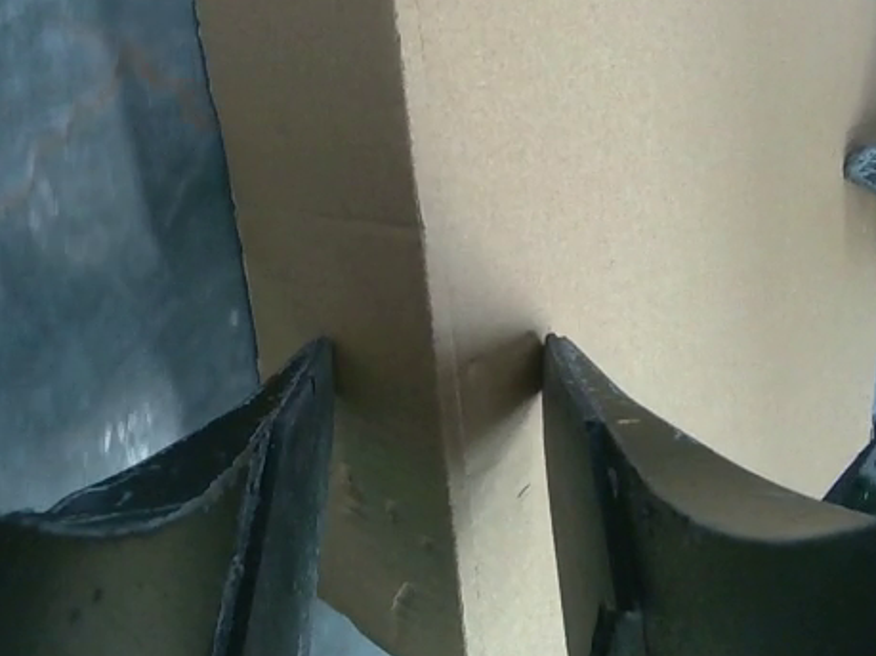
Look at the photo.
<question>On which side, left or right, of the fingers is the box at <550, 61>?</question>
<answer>The box at <550, 61>? right.</answer>
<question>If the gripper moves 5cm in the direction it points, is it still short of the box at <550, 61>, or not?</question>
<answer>No</answer>
